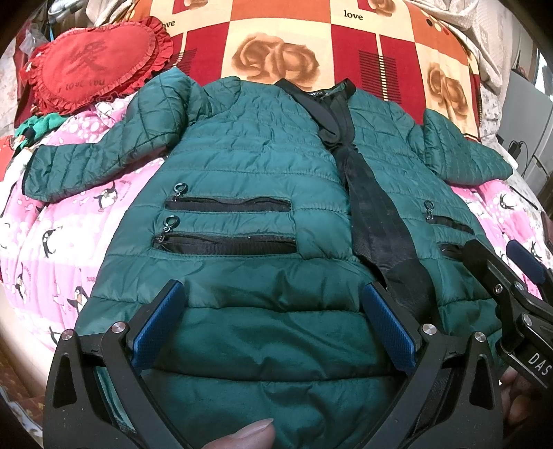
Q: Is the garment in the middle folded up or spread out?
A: Spread out
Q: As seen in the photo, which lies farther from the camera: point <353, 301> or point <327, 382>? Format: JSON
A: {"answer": "point <353, 301>"}
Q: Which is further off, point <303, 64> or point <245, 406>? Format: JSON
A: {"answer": "point <303, 64>"}
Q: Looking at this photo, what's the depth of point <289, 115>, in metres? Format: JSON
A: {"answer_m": 0.332}
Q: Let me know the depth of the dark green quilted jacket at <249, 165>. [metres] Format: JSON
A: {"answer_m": 0.214}
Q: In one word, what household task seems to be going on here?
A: Folding
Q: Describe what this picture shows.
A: A dark green quilted jacket lies on pink bedding with a penguin pattern, with a red cushion and rose-patterned fabric behind it and black and blue gripper parts in the foreground.
